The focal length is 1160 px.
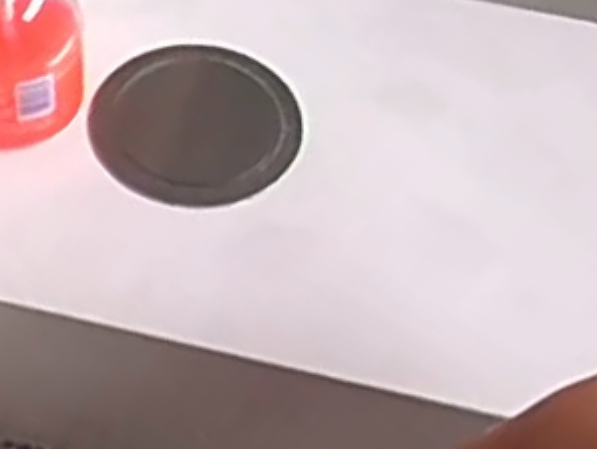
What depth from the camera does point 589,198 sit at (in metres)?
0.71

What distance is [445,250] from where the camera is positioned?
2.172 feet

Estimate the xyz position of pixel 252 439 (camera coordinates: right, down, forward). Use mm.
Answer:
(-27, 121, 673)

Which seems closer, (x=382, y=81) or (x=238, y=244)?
(x=238, y=244)

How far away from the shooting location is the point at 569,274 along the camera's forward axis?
68.8cm

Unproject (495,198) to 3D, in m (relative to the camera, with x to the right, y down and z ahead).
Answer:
(0.114, -0.016, 0.692)

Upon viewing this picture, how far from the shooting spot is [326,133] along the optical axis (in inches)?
26.99

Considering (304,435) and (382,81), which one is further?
(382,81)

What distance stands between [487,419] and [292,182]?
162mm

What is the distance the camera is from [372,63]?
0.73 m

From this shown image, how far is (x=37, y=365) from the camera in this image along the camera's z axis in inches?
25.49

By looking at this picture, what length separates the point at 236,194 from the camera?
652 millimetres

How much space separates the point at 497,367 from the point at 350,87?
18.6 cm

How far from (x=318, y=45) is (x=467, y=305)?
0.615 feet

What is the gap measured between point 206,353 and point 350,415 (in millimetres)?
84

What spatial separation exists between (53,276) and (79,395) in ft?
0.29

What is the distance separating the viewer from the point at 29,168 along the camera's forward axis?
65.3 cm

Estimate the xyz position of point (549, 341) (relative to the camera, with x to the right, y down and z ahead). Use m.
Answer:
(0.139, 0.064, 0.671)

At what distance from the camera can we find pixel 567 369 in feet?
2.20

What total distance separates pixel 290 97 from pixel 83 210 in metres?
0.15
